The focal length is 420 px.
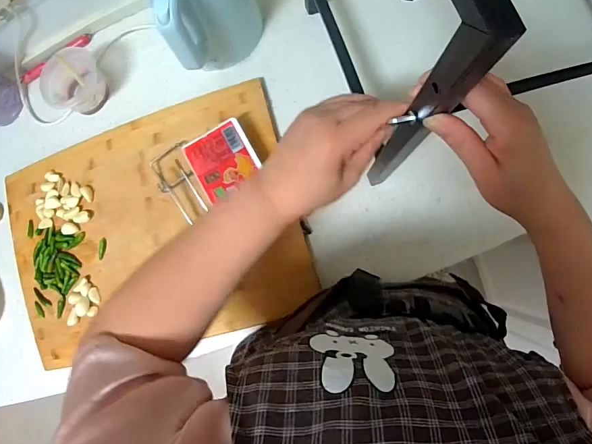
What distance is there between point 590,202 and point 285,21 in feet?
1.975

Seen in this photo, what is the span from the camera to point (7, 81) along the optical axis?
0.613 meters

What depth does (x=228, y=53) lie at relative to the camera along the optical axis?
584mm

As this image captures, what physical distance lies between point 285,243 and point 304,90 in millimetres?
236

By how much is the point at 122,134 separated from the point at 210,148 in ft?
0.585

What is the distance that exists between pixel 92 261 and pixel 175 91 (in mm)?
300

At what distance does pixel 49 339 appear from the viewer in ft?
1.928

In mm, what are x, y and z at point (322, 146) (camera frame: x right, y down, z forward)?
(20, -56, 303)

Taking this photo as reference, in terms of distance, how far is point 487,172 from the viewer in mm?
268

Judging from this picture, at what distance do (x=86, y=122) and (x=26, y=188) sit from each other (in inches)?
6.22

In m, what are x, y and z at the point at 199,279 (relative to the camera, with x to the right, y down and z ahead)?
(-0.080, 0.048, 0.334)

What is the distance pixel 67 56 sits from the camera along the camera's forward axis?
0.546 metres

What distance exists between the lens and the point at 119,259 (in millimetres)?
588

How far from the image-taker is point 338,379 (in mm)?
264

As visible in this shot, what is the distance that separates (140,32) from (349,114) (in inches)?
20.06

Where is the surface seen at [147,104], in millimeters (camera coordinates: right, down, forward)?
(-247, -191, 632)

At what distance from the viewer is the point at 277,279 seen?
1.864 ft

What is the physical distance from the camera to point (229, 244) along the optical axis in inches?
13.29
